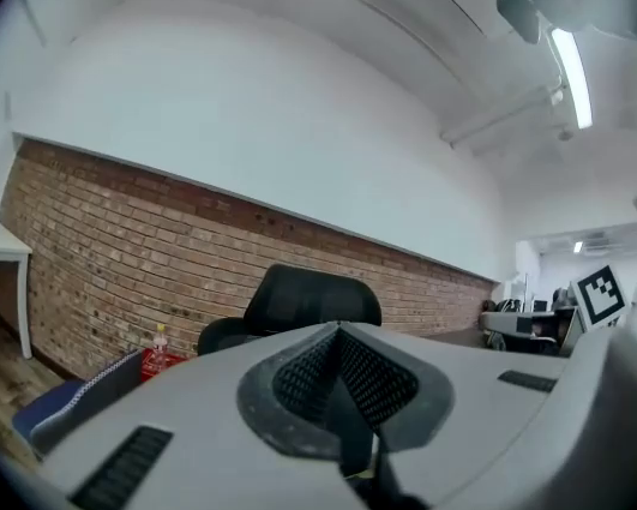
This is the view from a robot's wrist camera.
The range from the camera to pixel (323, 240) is 1063mm.
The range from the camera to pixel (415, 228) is 1189mm.
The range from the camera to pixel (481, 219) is 1628mm.
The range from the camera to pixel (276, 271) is 432mm.
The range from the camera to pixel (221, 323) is 369mm.
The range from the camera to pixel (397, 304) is 1265mm.
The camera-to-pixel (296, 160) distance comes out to 873mm.
